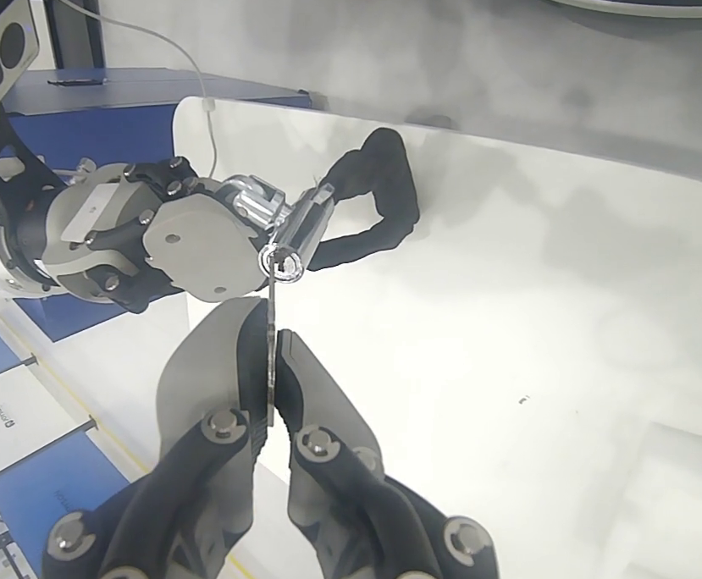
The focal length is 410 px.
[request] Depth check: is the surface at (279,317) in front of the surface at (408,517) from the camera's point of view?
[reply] no
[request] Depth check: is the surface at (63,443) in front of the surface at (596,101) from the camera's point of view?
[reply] no
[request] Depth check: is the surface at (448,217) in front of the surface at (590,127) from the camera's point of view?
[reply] yes
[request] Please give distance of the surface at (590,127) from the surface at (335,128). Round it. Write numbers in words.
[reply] twenty-five inches
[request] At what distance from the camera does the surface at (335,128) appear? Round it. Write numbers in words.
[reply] seventeen inches
